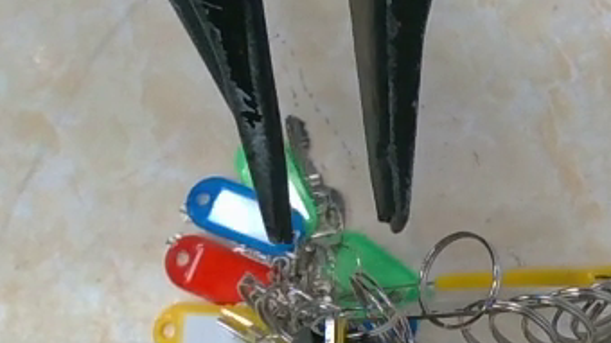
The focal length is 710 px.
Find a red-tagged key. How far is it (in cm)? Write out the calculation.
Pixel: (205, 270)
Endpoints: (203, 297), (226, 248)
Size in the image = sqrt((226 - 203)^2 + (297 - 248)^2) = 54 px
Actual size: about 2.1 cm
Depth = focal length * actual size / size in the image = 710 * 2.1 / 54 = 27.6 cm
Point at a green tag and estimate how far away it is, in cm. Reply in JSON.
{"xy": [356, 254], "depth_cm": 27.5}
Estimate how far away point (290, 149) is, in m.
0.288
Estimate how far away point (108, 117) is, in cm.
28.9
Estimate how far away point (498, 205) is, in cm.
28.7
